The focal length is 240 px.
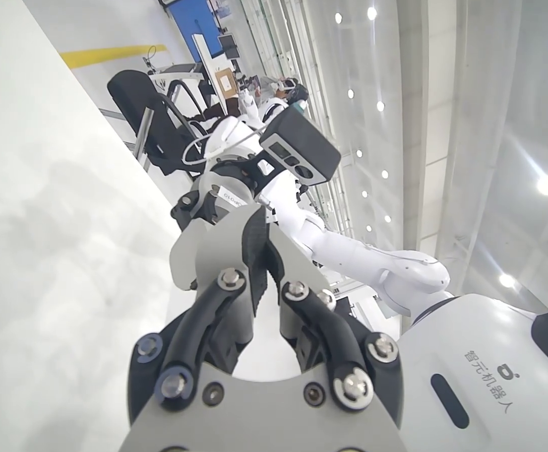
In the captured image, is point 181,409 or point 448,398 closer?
point 181,409

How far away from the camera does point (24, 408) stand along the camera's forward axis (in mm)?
186

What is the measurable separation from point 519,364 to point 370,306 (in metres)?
5.82

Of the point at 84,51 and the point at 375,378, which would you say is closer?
the point at 375,378

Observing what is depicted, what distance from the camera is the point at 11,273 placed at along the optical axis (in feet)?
0.72

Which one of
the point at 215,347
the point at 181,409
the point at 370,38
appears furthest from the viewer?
the point at 370,38

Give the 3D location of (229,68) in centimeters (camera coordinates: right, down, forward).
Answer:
(-42.9, -152.3, 226.8)

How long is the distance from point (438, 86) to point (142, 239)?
440.6cm

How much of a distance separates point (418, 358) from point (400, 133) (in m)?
5.07

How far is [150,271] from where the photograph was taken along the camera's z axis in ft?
1.46

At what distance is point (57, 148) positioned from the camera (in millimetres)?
331

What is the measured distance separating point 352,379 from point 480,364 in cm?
39.2

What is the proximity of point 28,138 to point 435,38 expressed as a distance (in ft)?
14.23

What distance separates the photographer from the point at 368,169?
5869 millimetres

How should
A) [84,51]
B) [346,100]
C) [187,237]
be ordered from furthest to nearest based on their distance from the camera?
[346,100] > [84,51] > [187,237]

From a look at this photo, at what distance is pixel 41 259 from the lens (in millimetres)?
254

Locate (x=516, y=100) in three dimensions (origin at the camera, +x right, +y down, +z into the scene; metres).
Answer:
(2.827, -1.459, 2.620)

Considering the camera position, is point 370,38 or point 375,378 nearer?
point 375,378

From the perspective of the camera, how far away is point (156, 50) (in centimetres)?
320.1

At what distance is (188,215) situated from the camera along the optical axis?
0.20 m

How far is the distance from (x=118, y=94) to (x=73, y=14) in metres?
1.62

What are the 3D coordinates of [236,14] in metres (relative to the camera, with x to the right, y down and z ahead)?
(-0.801, -4.537, 4.914)

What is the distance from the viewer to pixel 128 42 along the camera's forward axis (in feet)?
8.15
